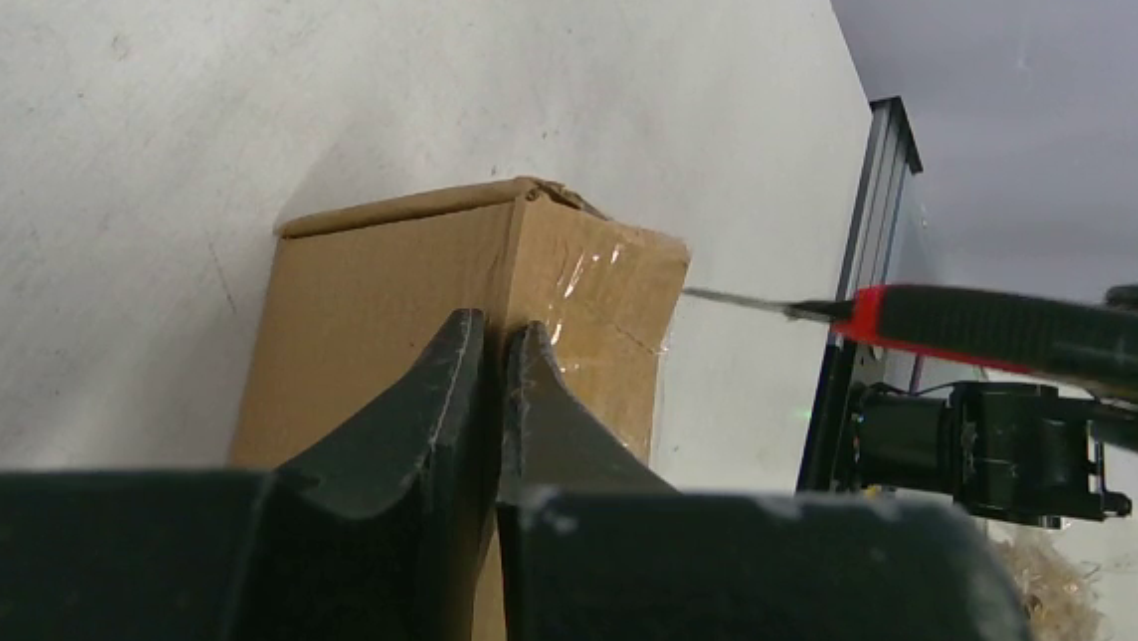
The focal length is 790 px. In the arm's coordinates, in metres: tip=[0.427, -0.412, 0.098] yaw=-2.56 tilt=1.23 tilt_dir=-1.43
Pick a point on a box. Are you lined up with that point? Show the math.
Box: at (369, 277)
Going straight down, the gripper lands at: (374, 336)
Gap right in the image ≈ 0.000 m
Gap up in the image ≈ 0.012 m
Image right, in the arm's axes = (cos(yaw), sin(yaw)) = (cos(-2.56), sin(-2.56)) = (-0.836, -0.549)
Image up, in the arm's axes = (-sin(yaw), cos(yaw)) = (0.549, -0.836)
Move = gap right · image right + gap up · image up = 0.000 · (-0.836, -0.549) + 0.012 · (0.549, -0.836) = (0.007, -0.010) m
Goal = tip + move = (0.427, -0.412) + (0.007, -0.010) = (0.434, -0.422) m
Length of the move = √(0.007² + (-0.010)²) = 0.012 m
Lined up (within 0.02 m)? 0.012 < 0.02, so yes
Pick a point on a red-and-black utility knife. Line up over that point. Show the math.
Red-and-black utility knife: at (1097, 347)
Going straight down, the gripper lands at: (374, 336)
Gap right in the image ≈ 0.084 m
Gap up in the image ≈ -0.001 m
Image right, in the arm's axes = (cos(yaw), sin(yaw)) = (cos(-2.56), sin(-2.56)) = (-0.836, -0.549)
Image up, in the arm's axes = (-sin(yaw), cos(yaw)) = (0.549, -0.836)
Move = gap right · image right + gap up · image up = 0.084 · (-0.836, -0.549) + (-0.001) · (0.549, -0.836) = (-0.071, -0.045) m
Goal = tip + move = (0.427, -0.412) + (-0.071, -0.045) = (0.356, -0.457) m
Length of the move = √((-0.071)² + (-0.045)²) = 0.084 m
Lined up to begin with (within 0.02 m)? 0.084 ≥ 0.02, so no
